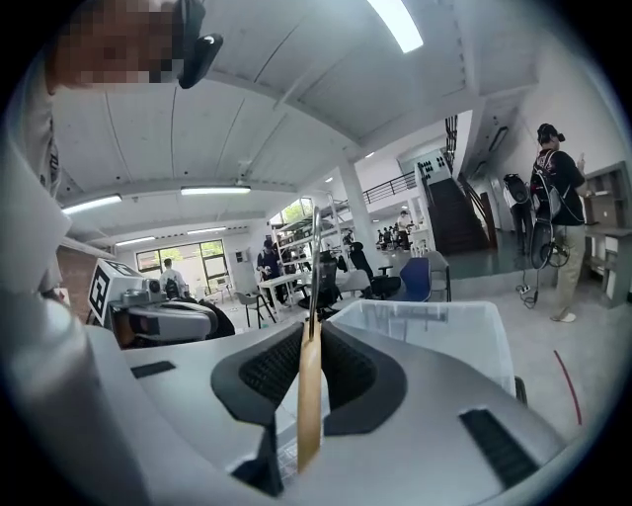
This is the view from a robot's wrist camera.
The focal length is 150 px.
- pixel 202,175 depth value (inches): 80.3
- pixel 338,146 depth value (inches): 92.1
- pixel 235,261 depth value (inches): 206.4
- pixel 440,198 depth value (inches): 178.5
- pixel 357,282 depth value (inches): 72.9
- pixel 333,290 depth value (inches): 79.9
